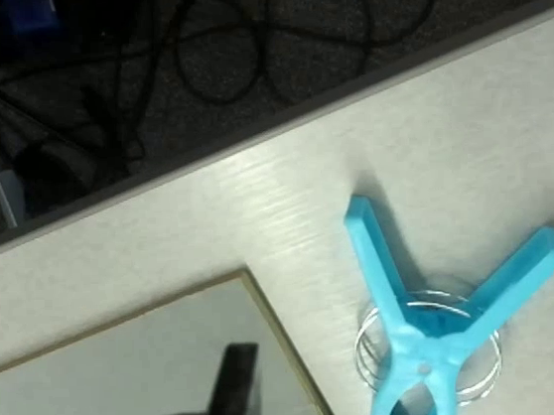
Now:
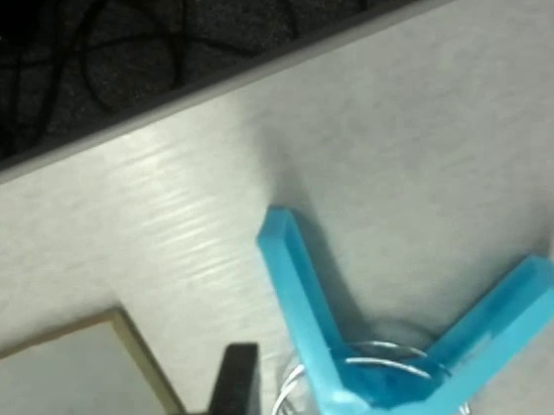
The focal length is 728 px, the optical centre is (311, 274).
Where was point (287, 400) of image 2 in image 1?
[365, 334]
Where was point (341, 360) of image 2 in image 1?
[404, 304]
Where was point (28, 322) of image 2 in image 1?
[182, 279]
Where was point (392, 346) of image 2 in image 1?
[442, 294]
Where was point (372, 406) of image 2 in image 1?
[427, 336]
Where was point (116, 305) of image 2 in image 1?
[243, 266]
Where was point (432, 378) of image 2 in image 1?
[471, 317]
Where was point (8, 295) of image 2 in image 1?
[169, 260]
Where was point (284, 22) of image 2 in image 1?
[358, 8]
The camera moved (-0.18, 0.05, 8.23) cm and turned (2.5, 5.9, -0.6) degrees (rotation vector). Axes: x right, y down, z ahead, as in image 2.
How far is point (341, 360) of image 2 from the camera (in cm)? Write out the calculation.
Match in image 1: (404, 304)
Lens distortion: small
Corrected for the turn = (404, 304) rotated by (-2.5, -5.9, 0.6) degrees = (328, 336)
Shift in y = 336 - 360 = -24 px
Pixels from centre = 336 - 274 = 62 px
Depth = (focal length * move down - pixels from centre * move ahead) / shift = (728 * 0.05 - 62 * 8.23) / (-24) = (36.4 - 510.26) / (-24) = -473.86 / (-24) = 19.7 cm
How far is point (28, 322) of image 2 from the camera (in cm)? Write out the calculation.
Match in image 1: (182, 279)
Lens distortion: small
Corrected for the turn = (182, 279) rotated by (-2.5, -5.9, 0.6) degrees = (103, 310)
Shift in x = 103 - 28 = 75 px
Pixels from centre = 103 - 311 = -208 px
Depth = (focal length * move right - pixels from centre * move ahead) / shift = (728 * (-0.18) - (-208) * 8.23) / 75 = (-131.04 - (-1711.84)) / 75 = 1580.8 / 75 = 21.1 cm
